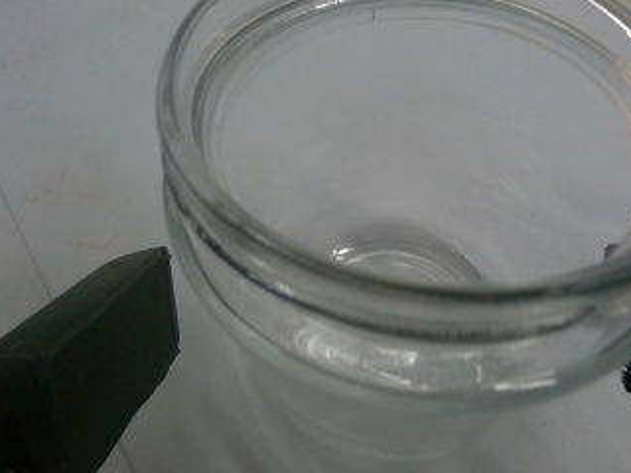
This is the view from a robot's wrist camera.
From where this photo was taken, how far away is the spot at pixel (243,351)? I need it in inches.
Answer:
approximately 5.5in
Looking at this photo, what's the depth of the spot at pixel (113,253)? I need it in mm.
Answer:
approximately 171mm
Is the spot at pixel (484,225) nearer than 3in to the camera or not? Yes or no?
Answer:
no
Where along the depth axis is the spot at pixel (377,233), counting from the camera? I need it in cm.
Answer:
approximately 17.3cm
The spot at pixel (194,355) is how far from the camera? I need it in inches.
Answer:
approximately 5.7in
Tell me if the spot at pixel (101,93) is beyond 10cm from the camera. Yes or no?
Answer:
yes
